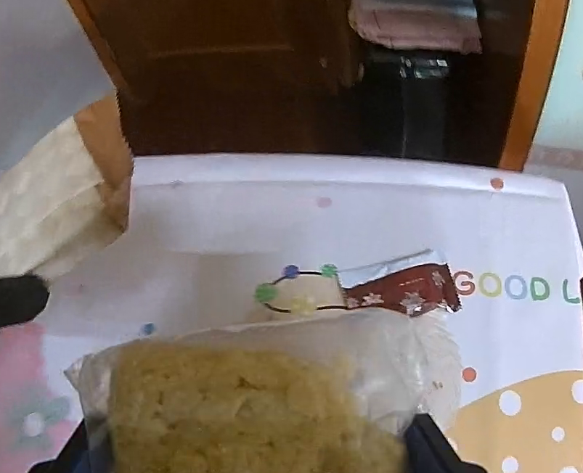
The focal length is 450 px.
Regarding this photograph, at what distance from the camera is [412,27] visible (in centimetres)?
85.6

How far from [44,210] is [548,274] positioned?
0.337 metres

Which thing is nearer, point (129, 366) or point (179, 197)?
point (129, 366)

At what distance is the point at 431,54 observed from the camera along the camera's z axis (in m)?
0.887

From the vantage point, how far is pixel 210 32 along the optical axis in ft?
4.315

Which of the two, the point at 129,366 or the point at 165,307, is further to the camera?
the point at 165,307

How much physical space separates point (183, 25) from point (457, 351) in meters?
1.359

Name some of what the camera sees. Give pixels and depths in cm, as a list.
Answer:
- yellow crispy cake (250,446): 9.4 cm
- dark red packet (402,290): 30.7 cm

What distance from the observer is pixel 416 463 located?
93 mm

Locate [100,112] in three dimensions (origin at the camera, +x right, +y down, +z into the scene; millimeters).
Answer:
(-67, -46, 144)

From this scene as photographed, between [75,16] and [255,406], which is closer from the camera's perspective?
[255,406]

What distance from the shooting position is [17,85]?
108.2 cm

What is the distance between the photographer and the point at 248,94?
4.978ft

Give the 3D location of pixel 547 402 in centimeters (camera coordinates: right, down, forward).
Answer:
(18.2, 10.8, 25.6)

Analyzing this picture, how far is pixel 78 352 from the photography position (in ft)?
1.106

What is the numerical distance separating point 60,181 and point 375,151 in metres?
1.124

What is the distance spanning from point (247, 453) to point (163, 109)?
1622mm

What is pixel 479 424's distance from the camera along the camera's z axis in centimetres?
25.9
